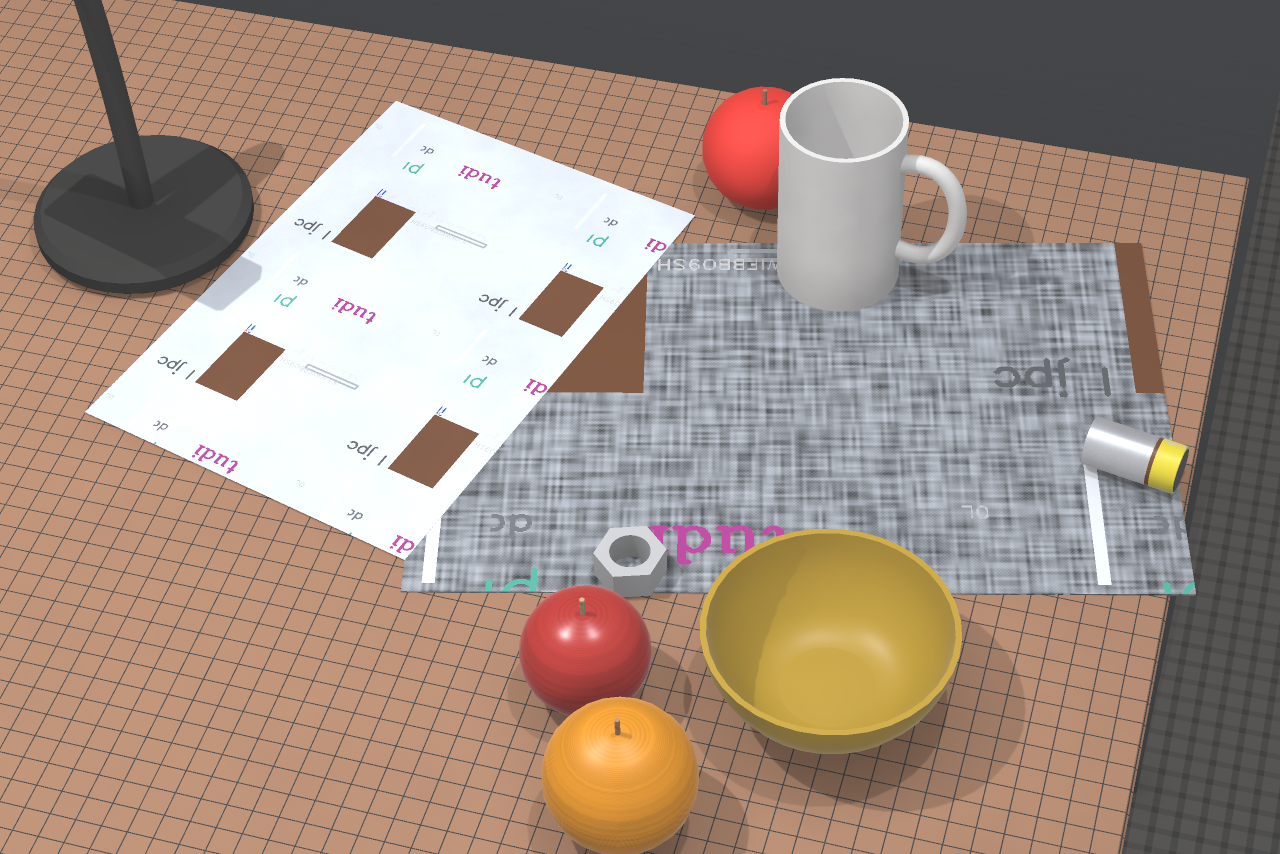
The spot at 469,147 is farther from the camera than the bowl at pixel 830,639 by 0.26 m.
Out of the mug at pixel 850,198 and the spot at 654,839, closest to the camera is the spot at 654,839.
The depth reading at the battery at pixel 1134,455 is 1.31 m.
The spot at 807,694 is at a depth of 1.24 m.
